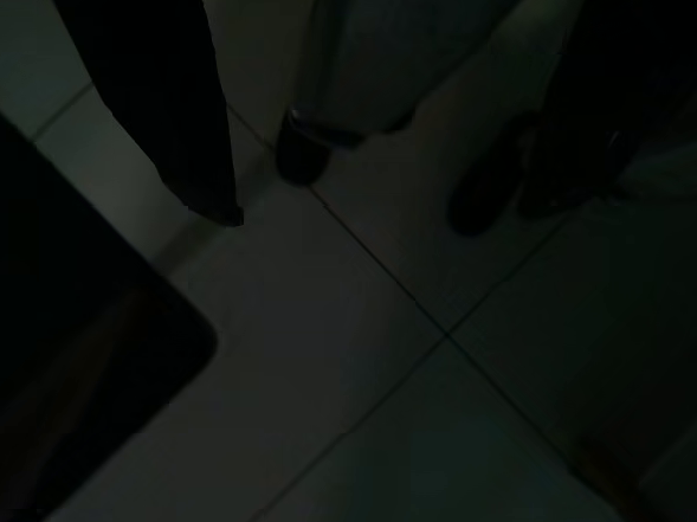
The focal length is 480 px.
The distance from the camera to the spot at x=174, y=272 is 612 mm.
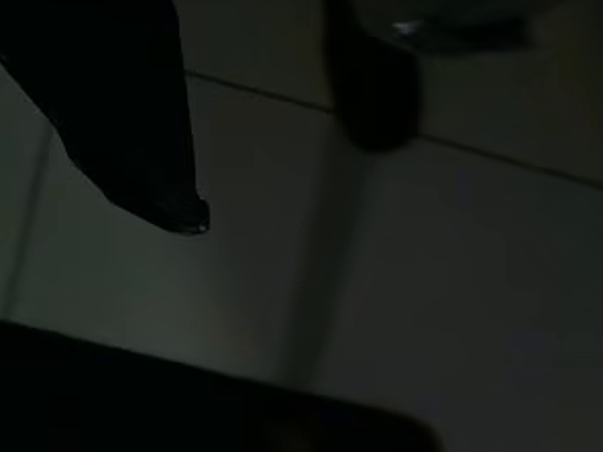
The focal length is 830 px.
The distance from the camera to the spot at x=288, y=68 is 630 mm.
